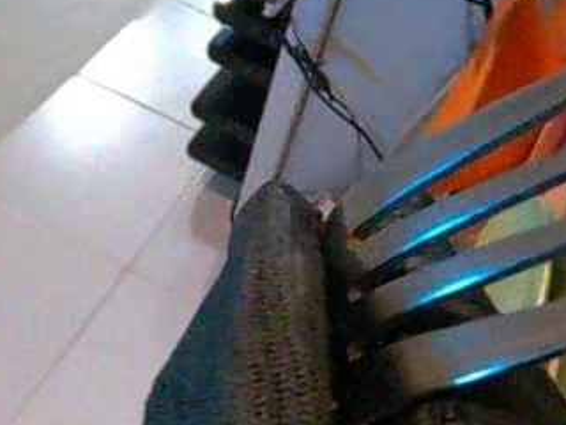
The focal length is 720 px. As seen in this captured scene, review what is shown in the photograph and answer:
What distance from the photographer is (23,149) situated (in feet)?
3.457

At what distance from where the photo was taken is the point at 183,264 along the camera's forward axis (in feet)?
3.257

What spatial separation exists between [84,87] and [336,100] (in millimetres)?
529

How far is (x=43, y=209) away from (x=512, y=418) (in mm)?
1011

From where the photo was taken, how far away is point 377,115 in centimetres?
77.3

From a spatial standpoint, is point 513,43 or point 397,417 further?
point 513,43

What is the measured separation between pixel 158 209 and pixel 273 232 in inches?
38.34

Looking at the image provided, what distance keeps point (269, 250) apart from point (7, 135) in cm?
107.9

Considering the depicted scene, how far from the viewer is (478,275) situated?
7.3 cm

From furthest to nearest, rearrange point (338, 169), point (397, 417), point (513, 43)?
point (338, 169), point (513, 43), point (397, 417)

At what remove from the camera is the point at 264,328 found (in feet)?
0.213

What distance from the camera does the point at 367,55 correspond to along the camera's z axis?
2.362ft

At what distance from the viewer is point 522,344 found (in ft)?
0.212

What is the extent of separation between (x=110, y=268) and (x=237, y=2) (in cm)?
40.6

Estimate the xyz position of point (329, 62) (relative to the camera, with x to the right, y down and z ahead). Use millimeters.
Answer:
(50, -161, 747)

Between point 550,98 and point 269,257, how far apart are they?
0.041m

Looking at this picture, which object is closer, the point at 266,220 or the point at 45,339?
the point at 266,220

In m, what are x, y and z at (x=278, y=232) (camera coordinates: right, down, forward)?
(0.000, 0.002, 0.076)

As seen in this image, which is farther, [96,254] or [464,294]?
[96,254]

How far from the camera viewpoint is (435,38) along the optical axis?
0.651m

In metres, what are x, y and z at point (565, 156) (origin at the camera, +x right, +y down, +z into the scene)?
(0.032, -0.006, 0.079)

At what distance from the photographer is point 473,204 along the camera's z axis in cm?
7.9

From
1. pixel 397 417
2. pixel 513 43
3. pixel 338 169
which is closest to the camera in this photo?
pixel 397 417
